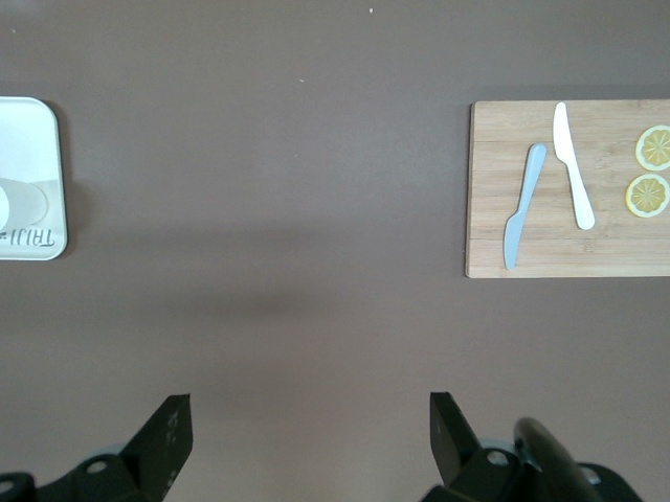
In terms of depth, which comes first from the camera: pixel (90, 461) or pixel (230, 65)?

pixel (90, 461)

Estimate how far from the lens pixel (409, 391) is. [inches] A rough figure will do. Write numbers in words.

twenty-four inches

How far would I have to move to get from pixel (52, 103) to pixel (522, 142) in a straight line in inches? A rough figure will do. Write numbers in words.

twenty-five inches

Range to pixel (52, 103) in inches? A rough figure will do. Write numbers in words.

twenty-one inches

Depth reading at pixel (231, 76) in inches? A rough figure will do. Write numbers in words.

twenty-one inches

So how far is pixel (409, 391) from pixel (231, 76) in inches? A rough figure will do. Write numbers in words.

twenty inches

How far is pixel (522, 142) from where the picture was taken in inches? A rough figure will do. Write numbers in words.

twenty-one inches

